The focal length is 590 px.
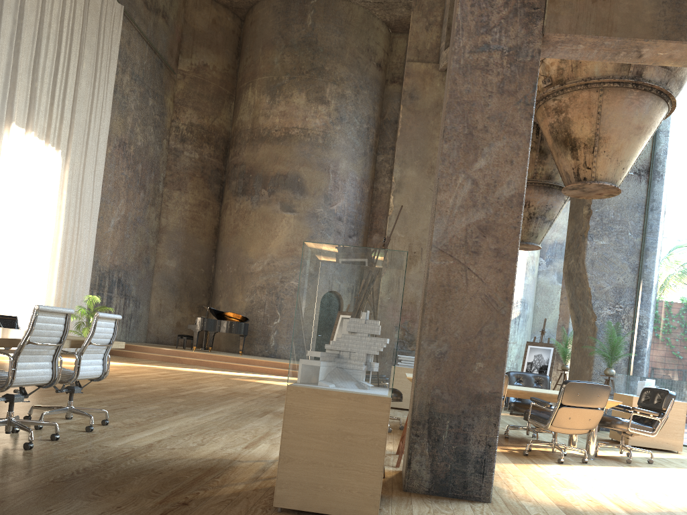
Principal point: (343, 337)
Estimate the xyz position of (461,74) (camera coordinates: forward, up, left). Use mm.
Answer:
(4200, 1875, -843)

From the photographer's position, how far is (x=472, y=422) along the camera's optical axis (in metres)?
4.14

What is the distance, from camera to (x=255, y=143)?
1836cm

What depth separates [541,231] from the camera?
514 inches

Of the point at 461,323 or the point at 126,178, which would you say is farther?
the point at 126,178

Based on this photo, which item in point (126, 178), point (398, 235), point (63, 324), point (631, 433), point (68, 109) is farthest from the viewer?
point (126, 178)

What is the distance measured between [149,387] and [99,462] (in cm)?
508

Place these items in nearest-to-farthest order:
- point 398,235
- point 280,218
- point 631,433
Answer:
1. point 631,433
2. point 398,235
3. point 280,218

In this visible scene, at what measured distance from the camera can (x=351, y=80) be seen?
18.4 m

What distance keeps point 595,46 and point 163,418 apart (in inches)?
201

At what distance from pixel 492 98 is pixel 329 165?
14.5m

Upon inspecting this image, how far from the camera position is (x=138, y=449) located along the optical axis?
4.55 meters

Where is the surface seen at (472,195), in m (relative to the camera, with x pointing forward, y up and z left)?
(4.18, 1.00, -0.91)

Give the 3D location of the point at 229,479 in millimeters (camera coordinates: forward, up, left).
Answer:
(3944, -954, 765)

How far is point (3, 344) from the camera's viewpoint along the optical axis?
13.5 feet

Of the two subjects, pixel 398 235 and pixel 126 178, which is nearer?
pixel 398 235

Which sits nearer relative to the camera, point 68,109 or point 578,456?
point 578,456

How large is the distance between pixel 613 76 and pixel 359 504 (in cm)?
724

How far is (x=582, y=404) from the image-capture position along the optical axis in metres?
6.14

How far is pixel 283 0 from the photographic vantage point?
59.8ft

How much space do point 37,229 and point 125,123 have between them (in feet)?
16.1

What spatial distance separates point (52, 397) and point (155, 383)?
2889mm

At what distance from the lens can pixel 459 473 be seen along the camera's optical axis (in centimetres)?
414
